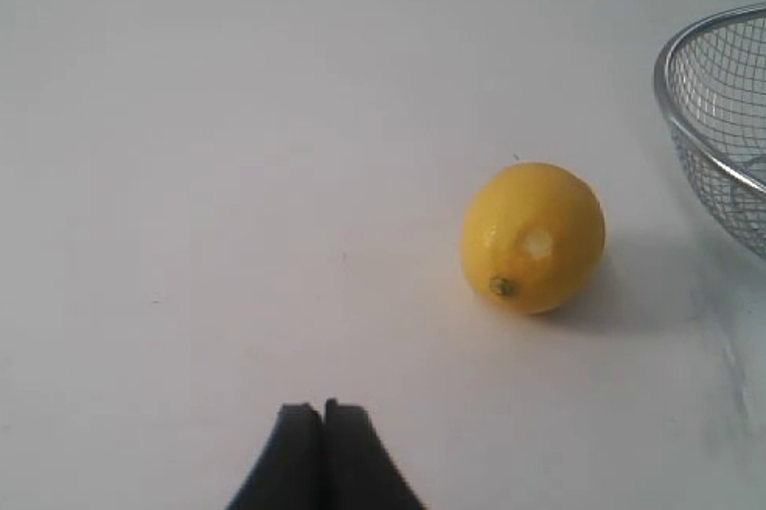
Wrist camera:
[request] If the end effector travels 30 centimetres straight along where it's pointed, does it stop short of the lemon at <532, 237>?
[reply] no
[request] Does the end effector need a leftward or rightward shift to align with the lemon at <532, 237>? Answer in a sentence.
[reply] Relative to the gripper, the lemon at <532, 237> is on the right.
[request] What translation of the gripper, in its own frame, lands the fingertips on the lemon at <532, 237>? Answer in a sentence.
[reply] The fingertips will meet the lemon at <532, 237> after a gripper-frame move of 8.1 centimetres to the right, 2.1 centimetres down and 16.9 centimetres forward.
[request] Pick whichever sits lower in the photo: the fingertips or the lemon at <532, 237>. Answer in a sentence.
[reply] The fingertips are lower in the photo.
